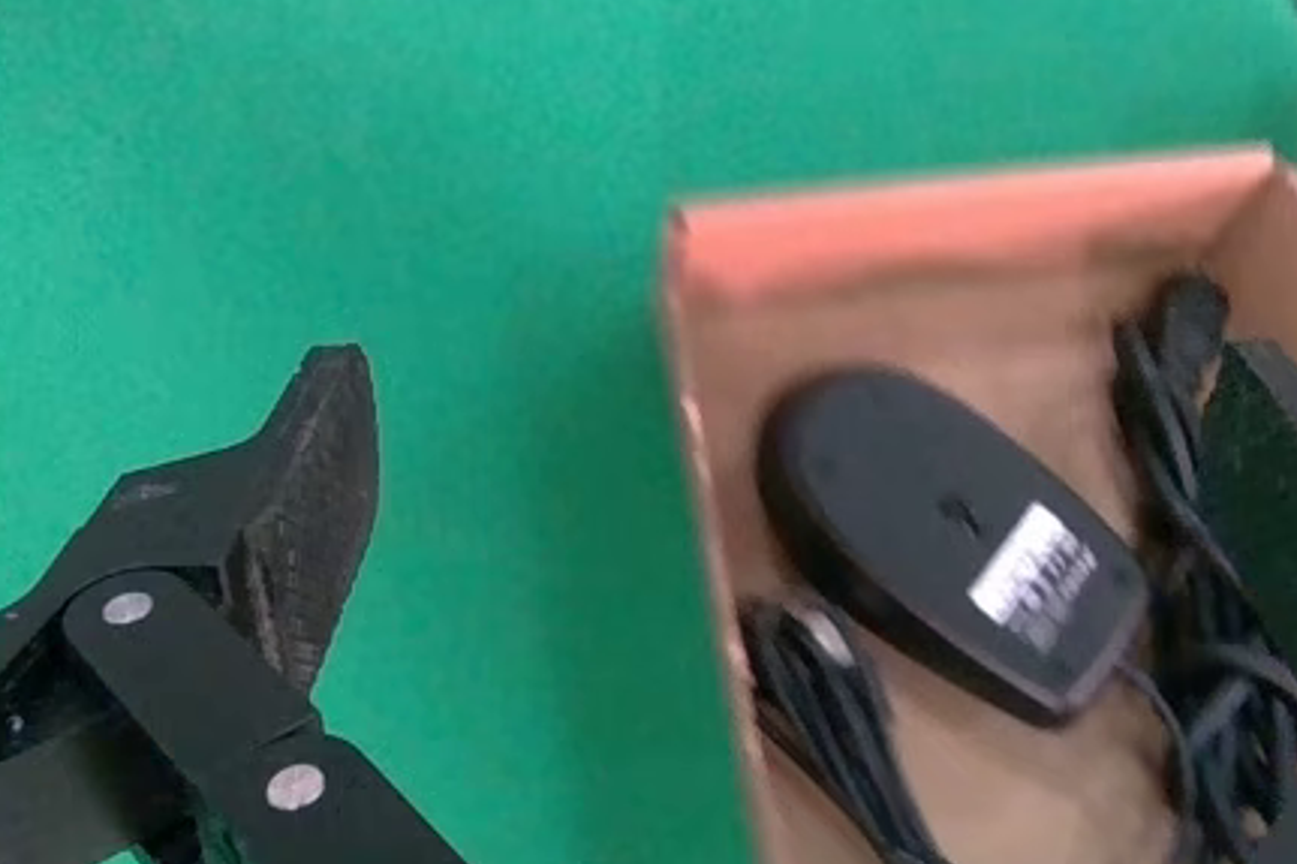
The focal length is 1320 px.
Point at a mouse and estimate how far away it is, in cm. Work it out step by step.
Location: (955, 537)
Edge pixels: (775, 413), (1124, 665)
Span in pixels = sqrt((1124 - 775)^2 + (665 - 413)^2) = 430 px
Real span: about 10.9 cm
Distance = focal length * real span / span in pixels = 1320 * 10.9 / 430 = 33.5 cm
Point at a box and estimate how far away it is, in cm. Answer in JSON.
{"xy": [937, 224], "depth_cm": 36.4}
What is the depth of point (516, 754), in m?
0.318
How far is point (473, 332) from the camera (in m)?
0.374
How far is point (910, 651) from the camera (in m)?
0.336
